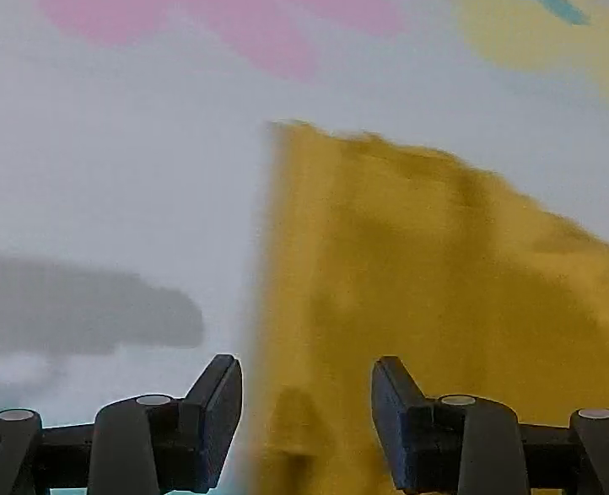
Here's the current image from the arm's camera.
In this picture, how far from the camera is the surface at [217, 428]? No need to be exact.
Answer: Approximately 11cm.
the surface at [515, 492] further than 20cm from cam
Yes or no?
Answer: No
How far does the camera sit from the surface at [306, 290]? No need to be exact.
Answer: Looks like 24cm.
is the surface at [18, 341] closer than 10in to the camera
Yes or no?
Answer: Yes
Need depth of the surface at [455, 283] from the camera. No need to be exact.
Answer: The camera is 27cm from the surface at [455, 283].
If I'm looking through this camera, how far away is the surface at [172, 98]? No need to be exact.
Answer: The camera is 26cm from the surface at [172, 98].
